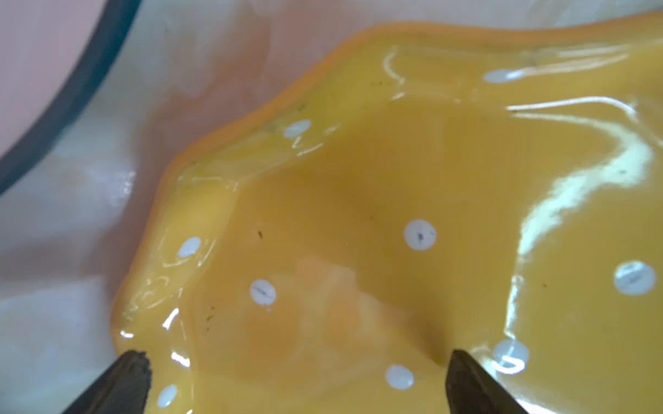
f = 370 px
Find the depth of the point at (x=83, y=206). 91mm
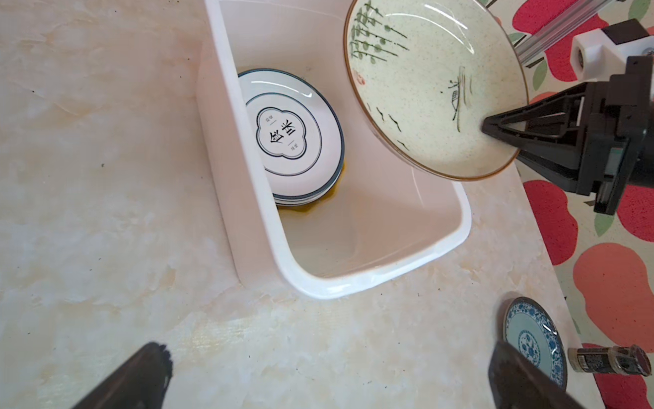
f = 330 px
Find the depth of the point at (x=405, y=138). 268mm
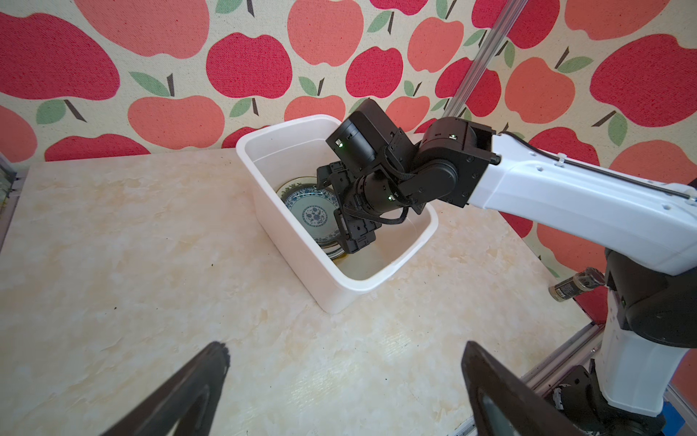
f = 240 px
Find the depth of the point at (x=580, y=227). 226mm
